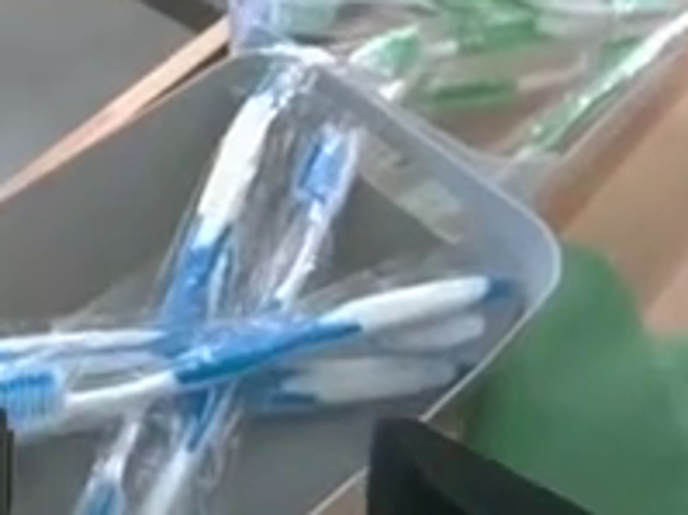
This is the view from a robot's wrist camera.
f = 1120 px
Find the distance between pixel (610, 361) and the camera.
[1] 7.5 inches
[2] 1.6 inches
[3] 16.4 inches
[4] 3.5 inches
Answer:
[3]
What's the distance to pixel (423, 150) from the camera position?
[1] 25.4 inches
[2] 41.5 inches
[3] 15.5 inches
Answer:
[3]
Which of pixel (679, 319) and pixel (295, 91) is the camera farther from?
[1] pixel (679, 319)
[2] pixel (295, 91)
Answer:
[1]
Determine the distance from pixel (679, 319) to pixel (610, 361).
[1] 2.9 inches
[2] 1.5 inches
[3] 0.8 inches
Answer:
[1]
